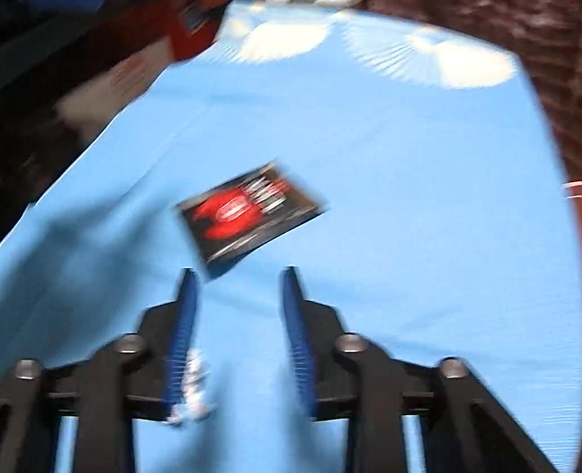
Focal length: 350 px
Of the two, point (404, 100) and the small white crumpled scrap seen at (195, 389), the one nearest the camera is the small white crumpled scrap seen at (195, 389).
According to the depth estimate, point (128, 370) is 7 centimetres from the camera.
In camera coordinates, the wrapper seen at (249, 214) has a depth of 23 centimetres.
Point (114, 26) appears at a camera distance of 45 centimetres.
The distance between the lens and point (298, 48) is 45 centimetres.
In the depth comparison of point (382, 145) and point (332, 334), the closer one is point (332, 334).
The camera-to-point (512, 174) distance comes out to 24 centimetres.
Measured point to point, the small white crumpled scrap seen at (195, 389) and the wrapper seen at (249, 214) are 12 centimetres apart.
